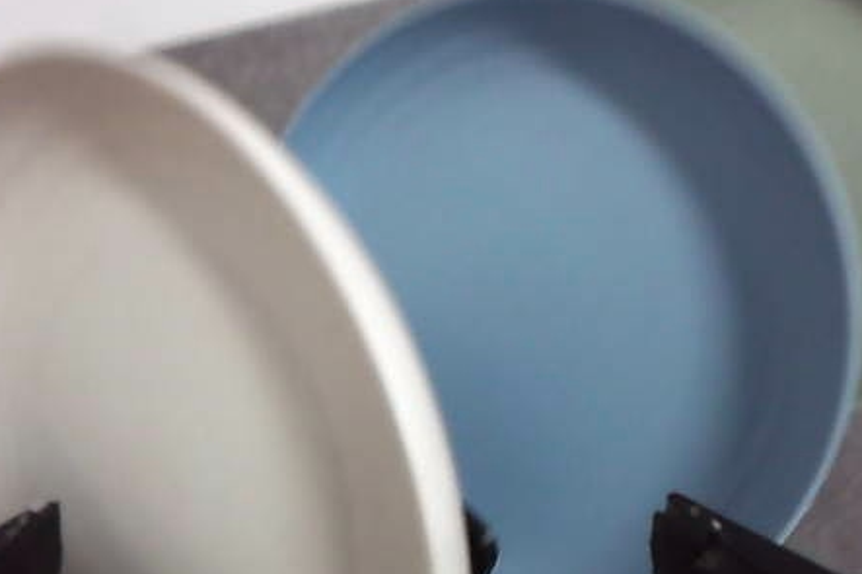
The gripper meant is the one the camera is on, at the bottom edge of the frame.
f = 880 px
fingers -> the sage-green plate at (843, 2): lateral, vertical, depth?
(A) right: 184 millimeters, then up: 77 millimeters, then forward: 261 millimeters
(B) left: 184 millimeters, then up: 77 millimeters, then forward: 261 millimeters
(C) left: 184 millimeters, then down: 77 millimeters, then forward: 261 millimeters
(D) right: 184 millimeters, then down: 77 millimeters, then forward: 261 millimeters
(A) right: 184 millimeters, then up: 77 millimeters, then forward: 261 millimeters
